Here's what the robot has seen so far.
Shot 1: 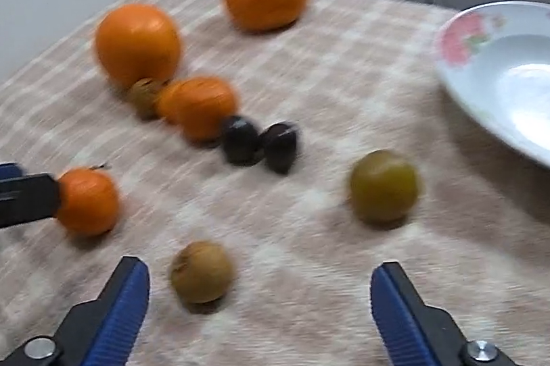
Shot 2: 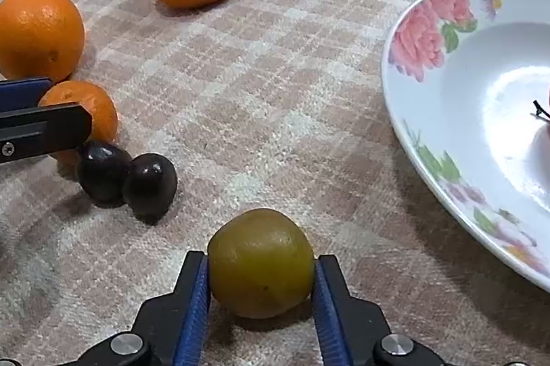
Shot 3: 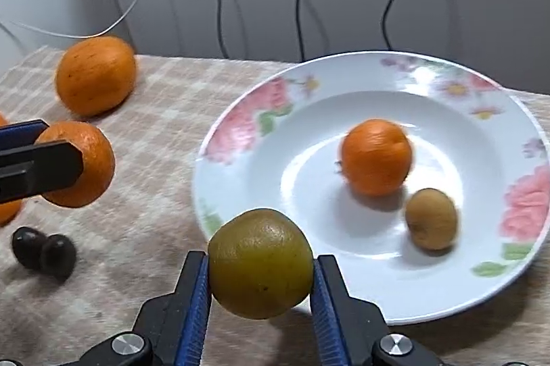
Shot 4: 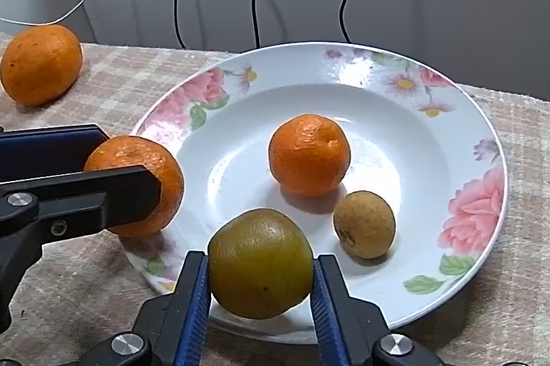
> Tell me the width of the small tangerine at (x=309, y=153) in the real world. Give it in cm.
3.7 centimetres
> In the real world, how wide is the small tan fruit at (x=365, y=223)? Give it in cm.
2.4 centimetres
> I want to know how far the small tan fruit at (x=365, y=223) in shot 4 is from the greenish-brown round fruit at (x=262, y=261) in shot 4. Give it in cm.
6.0 centimetres
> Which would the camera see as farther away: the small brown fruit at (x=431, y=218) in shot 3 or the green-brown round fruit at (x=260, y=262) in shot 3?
the small brown fruit
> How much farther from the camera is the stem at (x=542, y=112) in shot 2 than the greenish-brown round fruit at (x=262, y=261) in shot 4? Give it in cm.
3.5 centimetres
